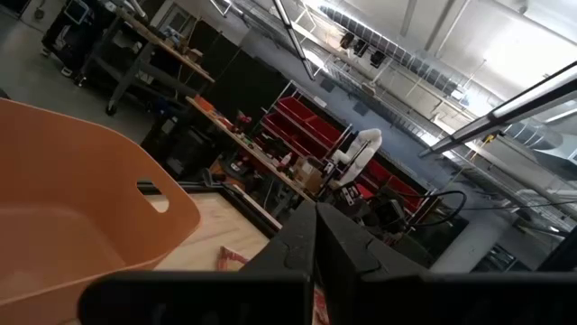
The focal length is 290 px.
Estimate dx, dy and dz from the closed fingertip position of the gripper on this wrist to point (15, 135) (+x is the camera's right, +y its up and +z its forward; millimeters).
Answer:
(-269, 47, 163)

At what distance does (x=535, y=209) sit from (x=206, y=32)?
5583 mm

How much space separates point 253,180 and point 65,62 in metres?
2.631

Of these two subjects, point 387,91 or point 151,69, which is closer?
point 151,69

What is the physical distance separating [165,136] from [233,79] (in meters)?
1.871

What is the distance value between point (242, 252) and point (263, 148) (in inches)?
109.89

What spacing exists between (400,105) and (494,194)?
6.684 feet

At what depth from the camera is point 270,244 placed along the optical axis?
0.233 ft

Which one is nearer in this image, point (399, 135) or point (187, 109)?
point (187, 109)

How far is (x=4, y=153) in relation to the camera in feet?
0.895

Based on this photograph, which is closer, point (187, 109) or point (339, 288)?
point (339, 288)

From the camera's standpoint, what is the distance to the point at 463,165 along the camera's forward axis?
4.519 m

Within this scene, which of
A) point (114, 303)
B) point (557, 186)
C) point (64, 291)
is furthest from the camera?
point (557, 186)

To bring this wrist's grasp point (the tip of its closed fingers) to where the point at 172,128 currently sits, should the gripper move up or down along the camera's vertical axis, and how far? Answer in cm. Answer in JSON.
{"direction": "up", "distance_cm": 39.4}

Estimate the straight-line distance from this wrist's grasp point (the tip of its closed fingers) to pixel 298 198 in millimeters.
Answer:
2973

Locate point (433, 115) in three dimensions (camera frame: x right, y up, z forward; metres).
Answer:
(2.004, 0.706, 4.082)

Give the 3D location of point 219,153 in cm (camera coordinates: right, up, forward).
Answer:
(-75.2, 12.1, 309.0)

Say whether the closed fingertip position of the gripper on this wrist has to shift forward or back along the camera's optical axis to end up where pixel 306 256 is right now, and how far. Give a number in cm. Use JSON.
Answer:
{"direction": "back", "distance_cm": 4.4}

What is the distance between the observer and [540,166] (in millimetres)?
3660

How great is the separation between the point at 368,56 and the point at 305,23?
46.15 inches

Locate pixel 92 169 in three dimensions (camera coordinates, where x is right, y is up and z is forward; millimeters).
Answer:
(-244, -5, 356)

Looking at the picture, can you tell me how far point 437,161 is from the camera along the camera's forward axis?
4.694 meters

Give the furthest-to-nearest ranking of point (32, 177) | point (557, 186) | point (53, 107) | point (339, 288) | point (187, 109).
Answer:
point (557, 186)
point (187, 109)
point (53, 107)
point (32, 177)
point (339, 288)

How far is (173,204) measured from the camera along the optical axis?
358mm

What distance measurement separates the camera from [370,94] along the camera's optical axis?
4712mm

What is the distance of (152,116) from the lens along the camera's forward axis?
3.998 metres

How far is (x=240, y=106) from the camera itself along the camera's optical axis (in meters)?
4.419
